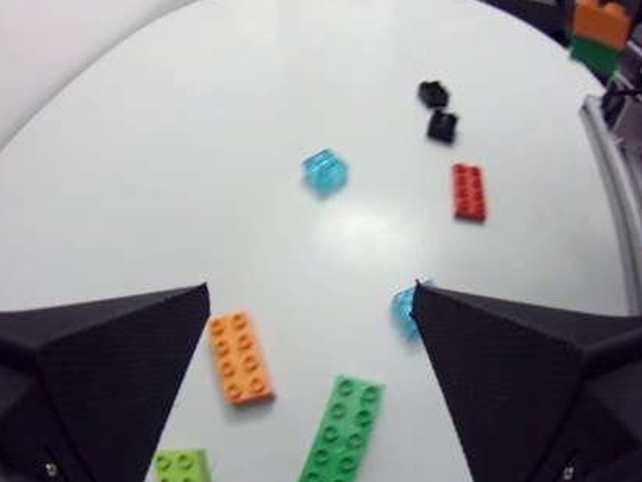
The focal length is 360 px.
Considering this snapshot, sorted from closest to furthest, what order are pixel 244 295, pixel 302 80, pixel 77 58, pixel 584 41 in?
pixel 584 41 → pixel 244 295 → pixel 302 80 → pixel 77 58

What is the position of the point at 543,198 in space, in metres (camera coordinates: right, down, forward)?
(0.234, -0.038, 0.320)

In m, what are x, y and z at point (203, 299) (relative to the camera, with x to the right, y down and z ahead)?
(-0.036, 0.019, 0.106)

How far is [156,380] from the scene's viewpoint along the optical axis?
2.93 inches

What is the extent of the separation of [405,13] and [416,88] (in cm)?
30.3

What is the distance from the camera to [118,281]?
11.01 inches

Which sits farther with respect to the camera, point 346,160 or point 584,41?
point 346,160

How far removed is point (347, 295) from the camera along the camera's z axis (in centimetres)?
27.2

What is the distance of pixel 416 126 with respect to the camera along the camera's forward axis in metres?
0.384

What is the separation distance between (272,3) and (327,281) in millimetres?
658

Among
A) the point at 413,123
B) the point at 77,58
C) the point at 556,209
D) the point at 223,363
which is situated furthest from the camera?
the point at 77,58

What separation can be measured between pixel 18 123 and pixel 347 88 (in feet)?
1.895

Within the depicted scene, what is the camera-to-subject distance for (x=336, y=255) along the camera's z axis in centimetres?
29.3

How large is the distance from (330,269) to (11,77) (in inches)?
24.37

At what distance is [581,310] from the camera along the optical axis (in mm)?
249

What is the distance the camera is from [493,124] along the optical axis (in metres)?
0.387

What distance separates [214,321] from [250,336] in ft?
0.093

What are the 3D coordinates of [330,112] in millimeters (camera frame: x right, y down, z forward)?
(12, -151, 401)

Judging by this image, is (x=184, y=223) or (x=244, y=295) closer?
(x=244, y=295)

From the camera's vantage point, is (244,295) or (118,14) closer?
(244,295)

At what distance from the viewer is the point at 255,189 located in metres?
0.336

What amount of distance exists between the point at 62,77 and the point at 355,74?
1.834 ft

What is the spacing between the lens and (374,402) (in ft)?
0.682
